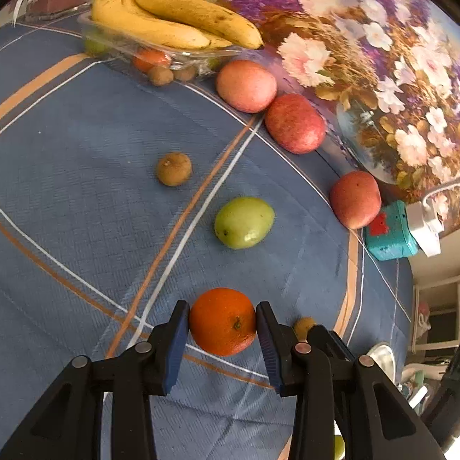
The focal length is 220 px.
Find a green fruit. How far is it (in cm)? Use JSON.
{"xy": [244, 222], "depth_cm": 14.9}
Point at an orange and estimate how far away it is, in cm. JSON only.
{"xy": [222, 321], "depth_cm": 10.5}
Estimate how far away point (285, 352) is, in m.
0.074
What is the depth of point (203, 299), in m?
0.113
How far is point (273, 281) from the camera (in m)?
0.186
